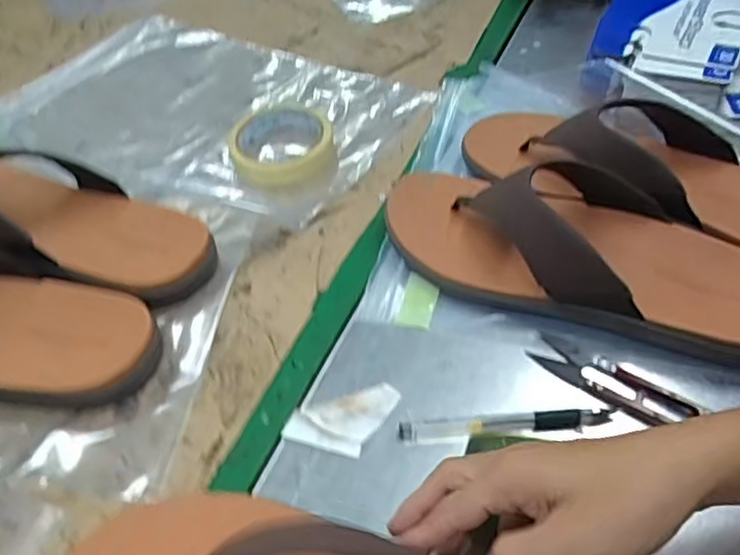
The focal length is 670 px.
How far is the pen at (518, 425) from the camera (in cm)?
41.7
